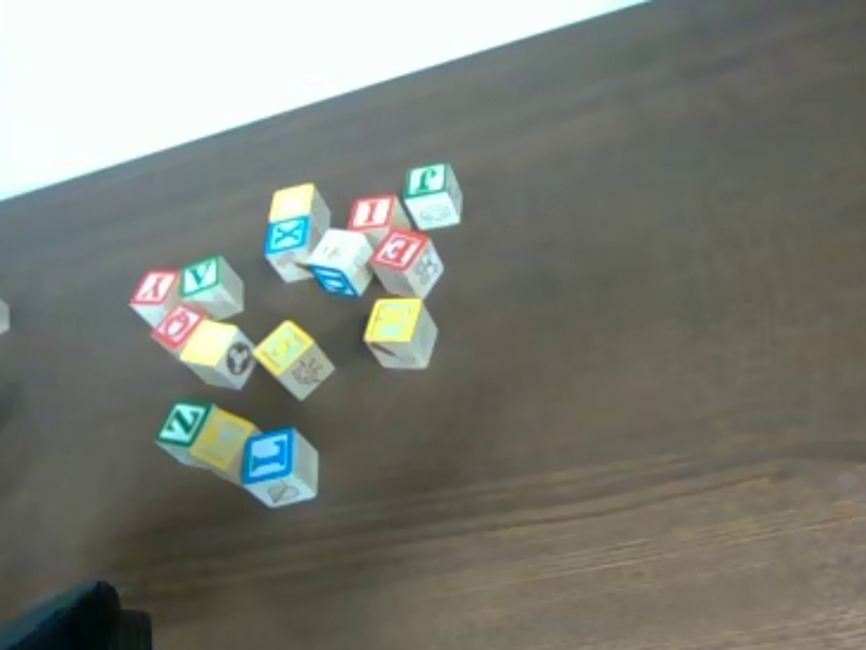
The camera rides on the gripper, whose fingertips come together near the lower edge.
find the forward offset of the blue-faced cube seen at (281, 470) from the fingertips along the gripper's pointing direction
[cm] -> 27.7
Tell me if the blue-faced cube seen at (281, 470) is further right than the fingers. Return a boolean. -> False
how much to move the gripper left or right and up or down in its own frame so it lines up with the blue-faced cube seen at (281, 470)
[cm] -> left: 12.2 and down: 16.0
